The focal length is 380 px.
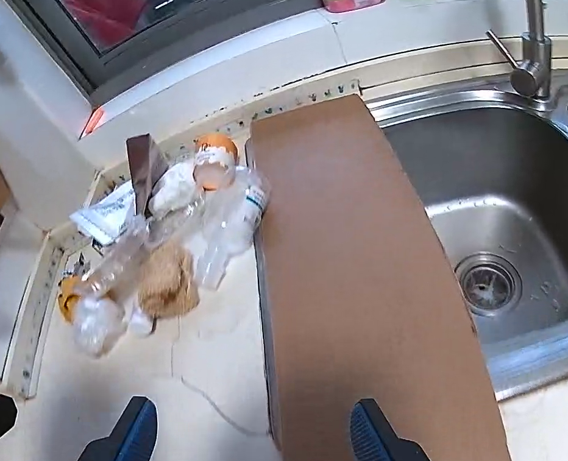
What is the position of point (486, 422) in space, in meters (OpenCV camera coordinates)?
(0.156, 0.132, 0.227)

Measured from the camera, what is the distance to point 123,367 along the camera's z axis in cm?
38.7

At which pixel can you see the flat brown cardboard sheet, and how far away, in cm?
[365, 286], 33.1 cm

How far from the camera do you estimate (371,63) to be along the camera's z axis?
543 millimetres

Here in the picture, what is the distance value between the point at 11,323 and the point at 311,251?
17.18 inches

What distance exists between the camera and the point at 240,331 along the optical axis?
36.5 centimetres

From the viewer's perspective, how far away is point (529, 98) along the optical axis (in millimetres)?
462

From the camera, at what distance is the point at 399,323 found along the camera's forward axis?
0.297 meters

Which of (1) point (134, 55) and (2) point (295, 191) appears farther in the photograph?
(1) point (134, 55)

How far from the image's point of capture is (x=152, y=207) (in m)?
0.498

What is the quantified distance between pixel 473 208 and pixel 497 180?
7.1 cm

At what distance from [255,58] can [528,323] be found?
56.6cm

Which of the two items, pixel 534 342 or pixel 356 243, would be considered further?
pixel 356 243

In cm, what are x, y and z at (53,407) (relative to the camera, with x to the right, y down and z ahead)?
(-29.8, 21.9, 38.5)

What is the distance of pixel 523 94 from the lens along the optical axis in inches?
18.13

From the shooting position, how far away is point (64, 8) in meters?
0.541

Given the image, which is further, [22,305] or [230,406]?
[22,305]

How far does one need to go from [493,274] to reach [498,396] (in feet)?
1.176
